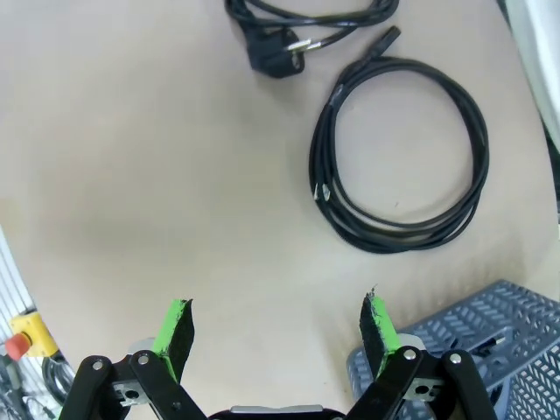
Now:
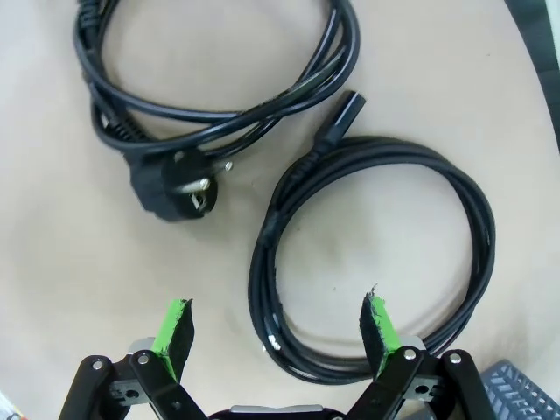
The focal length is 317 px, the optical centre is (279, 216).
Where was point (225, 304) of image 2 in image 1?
[289, 157]
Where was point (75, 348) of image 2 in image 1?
[136, 198]
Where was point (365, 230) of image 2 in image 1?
[396, 118]
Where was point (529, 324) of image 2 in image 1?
[524, 249]
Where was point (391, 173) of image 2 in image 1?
[414, 84]
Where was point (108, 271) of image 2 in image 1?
[198, 121]
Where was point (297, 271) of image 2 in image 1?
[346, 139]
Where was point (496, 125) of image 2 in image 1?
[487, 73]
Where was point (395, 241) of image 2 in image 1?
[416, 131]
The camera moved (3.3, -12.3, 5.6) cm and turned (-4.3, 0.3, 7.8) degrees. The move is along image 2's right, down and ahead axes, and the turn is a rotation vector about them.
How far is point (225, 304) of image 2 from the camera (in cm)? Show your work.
Same point in image 1: (289, 157)
Lens distortion: small
With the camera's turn undone = (289, 157) rotated by (4.3, -0.3, -7.8) degrees = (278, 131)
Shift in y = 131 - 304 = -173 px
Pixels from centre = 131 - 216 = -85 px
Depth = (focal length · move down - pixels from centre · move ahead) / shift = (317 · (-12.3) - (-85) · 5.6) / (-173) = (-3899.1 - (-476)) / (-173) = -3423.1 / (-173) = 19.8 cm
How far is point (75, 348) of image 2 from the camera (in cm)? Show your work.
Same point in image 1: (136, 198)
Lens distortion: too large to triangulate
Depth ≈ 19.9 cm
